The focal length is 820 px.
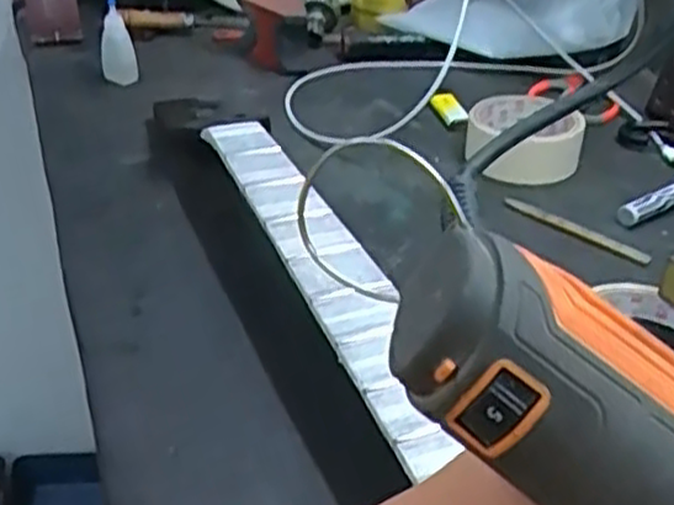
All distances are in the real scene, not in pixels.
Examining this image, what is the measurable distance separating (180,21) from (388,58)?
245 mm

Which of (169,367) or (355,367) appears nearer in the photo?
(355,367)

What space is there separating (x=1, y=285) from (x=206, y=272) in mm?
933

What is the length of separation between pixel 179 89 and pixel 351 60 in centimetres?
18.2

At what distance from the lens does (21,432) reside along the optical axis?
1496 mm

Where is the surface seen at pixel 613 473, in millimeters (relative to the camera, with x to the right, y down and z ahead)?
(59, 47, 175)

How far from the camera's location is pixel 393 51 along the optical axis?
0.83 metres

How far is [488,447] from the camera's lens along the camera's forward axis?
18.8 cm

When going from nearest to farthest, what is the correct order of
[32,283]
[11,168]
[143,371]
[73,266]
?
[143,371], [73,266], [11,168], [32,283]

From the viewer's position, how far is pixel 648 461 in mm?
174

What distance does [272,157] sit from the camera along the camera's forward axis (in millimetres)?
553

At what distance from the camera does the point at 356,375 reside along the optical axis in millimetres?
377

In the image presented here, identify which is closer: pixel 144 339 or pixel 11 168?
pixel 144 339

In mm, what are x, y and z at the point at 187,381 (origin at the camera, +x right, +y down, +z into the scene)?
(-85, 74, 470)

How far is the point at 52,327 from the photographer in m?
1.41

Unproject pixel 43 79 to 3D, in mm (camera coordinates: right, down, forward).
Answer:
(-297, -176, 834)

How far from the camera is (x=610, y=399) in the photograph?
0.18 m

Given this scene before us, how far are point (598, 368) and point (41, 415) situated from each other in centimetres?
146.4

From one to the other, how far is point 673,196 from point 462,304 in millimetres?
472

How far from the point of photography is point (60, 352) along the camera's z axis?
143.9cm

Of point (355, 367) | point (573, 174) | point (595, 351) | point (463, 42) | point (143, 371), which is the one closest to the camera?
point (595, 351)

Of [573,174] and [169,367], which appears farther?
[573,174]

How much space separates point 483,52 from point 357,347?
1.654ft
